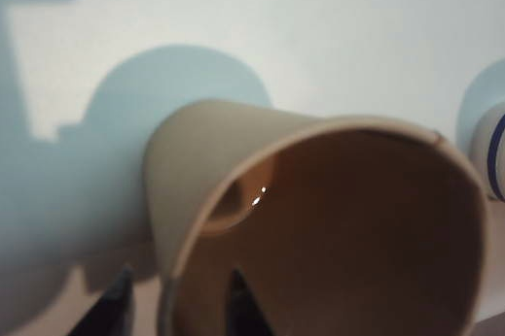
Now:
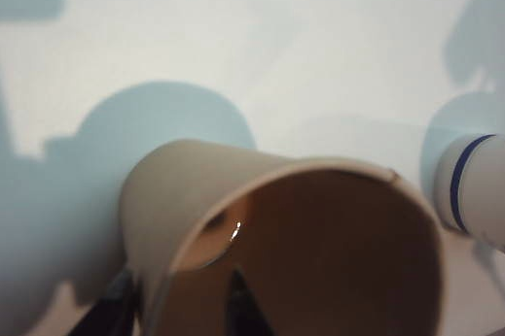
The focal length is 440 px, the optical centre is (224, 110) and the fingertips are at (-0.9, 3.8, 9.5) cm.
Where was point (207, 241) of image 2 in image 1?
[231, 203]
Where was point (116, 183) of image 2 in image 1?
[138, 144]
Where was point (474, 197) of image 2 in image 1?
out of view
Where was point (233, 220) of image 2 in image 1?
[257, 184]
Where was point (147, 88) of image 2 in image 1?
[162, 53]
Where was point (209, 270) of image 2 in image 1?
[232, 234]
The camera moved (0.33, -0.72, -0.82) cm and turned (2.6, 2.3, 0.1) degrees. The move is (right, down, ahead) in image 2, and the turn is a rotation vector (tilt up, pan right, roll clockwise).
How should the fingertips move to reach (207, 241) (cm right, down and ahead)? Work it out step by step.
Match in image 1: (231, 203)
Lens distortion: small, but there's too little parallax to triangulate reliably
Depth by eye ≈ 18.4 cm
Right of the camera = (x - centre x) * depth / focal length = (207 - 224) * 18.4 / 440 = -0.7 cm
Down from the camera = (y - centre y) * depth / focal length = (241 - 110) * 18.4 / 440 = 5.5 cm
From the fingertips = (right, down, depth) - fingertips = (-0.7, 5.5, 18.4) - (-0.9, 3.8, 9.5) = (0.2, 1.7, 8.9) cm
Between the fingers? no
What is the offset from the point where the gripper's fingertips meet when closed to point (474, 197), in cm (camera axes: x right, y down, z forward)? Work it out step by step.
Match in image 1: out of view, so can't triangulate
Depth by eye ≈ 21.2 cm
Right of the camera ≈ 11.9 cm
Down from the camera ≈ 4.1 cm
From the fingertips = (right, down, depth) - fingertips = (11.9, 4.1, 21.2) - (-0.9, 3.8, 9.5) = (12.8, 0.3, 11.7) cm
Between the fingers? no
